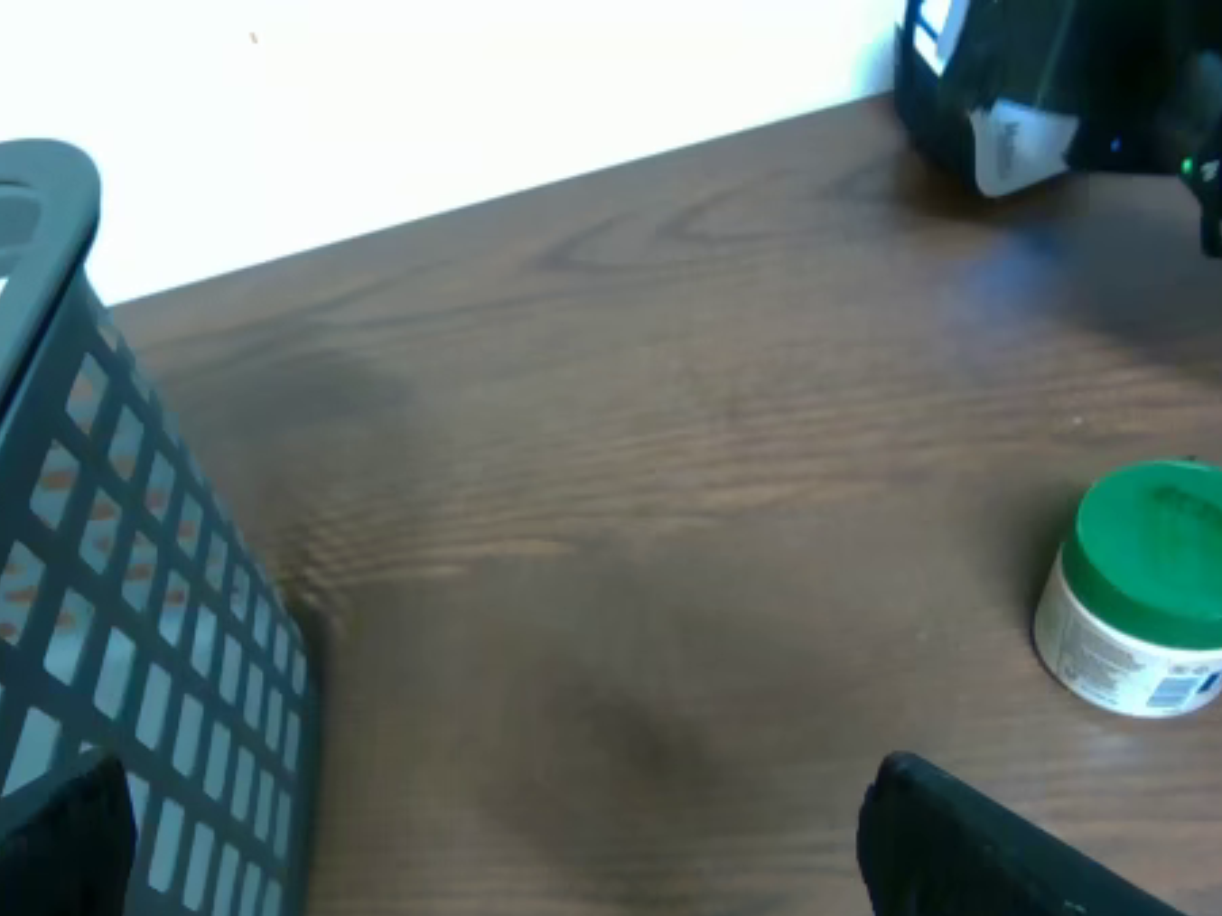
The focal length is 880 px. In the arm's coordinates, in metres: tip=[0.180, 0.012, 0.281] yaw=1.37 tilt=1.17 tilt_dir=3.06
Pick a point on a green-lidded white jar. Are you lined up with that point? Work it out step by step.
Green-lidded white jar: at (1169, 586)
Spot straight below the gripper: below the image
Gap right in the image ≈ 0.181 m
Gap up in the image ≈ 0.129 m
Image right, in the arm's axes = (cos(yaw), sin(yaw)) = (cos(1.37), sin(1.37)) = (0.199, 0.980)
Image up, in the arm's axes = (-sin(yaw), cos(yaw)) = (-0.980, 0.199)
Move = gap right × image right + gap up × image up = 0.181 × (0.199, 0.980) + 0.129 × (-0.980, 0.199) = (-0.090, 0.203) m
Goal = tip + move = (0.180, 0.012) + (-0.090, 0.203) = (0.090, 0.215) m
Distance to move = √((-0.090)² + 0.203²) = 0.222 m
Lined up (within 0.02 m)? 0.222 ≥ 0.02, so no
